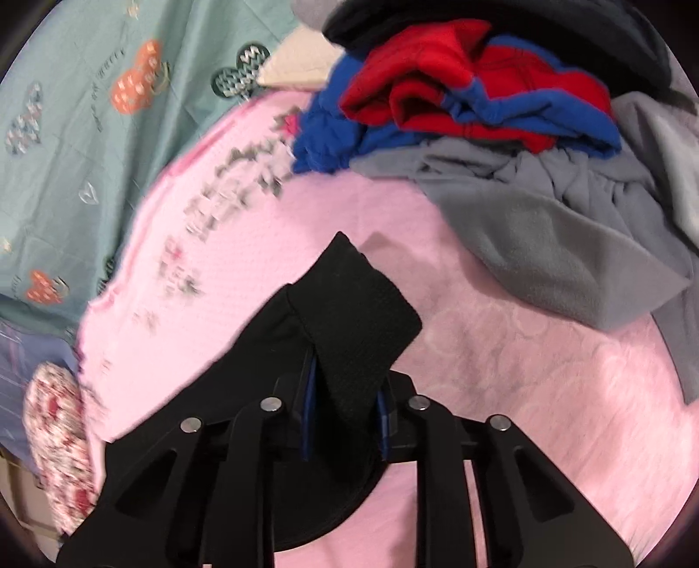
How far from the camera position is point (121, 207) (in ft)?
1.370

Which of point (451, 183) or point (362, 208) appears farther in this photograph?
point (362, 208)

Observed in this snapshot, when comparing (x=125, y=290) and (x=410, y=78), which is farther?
(x=125, y=290)

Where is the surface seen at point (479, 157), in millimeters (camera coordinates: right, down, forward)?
(81, -78, 138)

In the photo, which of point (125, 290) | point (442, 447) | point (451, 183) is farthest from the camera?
point (125, 290)

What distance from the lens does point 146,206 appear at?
42.2cm

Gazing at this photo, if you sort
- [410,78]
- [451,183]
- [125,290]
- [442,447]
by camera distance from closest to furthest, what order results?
1. [442,447]
2. [410,78]
3. [451,183]
4. [125,290]

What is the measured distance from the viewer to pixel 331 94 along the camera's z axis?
0.197m

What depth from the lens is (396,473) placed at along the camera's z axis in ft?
0.351

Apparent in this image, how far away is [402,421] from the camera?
0.074m

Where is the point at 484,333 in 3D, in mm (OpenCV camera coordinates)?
(67, 23, 119)

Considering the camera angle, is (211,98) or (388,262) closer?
(388,262)

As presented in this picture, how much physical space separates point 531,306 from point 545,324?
12mm

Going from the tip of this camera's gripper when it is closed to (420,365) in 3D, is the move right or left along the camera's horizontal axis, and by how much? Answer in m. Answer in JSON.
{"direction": "right", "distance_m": 0.036}

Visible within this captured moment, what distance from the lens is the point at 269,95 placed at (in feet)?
1.308

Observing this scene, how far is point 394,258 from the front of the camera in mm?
167

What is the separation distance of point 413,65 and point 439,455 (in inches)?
5.68

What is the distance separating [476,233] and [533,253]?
0.036 meters

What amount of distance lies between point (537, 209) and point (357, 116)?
0.439ft

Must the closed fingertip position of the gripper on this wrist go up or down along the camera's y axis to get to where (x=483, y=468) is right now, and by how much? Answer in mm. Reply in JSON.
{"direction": "down", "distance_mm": 17}

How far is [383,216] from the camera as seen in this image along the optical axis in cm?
18.7

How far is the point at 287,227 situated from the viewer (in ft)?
0.762

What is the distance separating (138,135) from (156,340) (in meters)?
0.415

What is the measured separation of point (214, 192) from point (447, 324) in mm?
356

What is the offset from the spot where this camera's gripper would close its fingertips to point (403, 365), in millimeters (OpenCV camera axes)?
(28, 5, 3)

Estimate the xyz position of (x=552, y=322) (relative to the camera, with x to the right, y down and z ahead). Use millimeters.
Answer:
(99, 18, 101)

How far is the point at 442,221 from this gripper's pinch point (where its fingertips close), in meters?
0.103
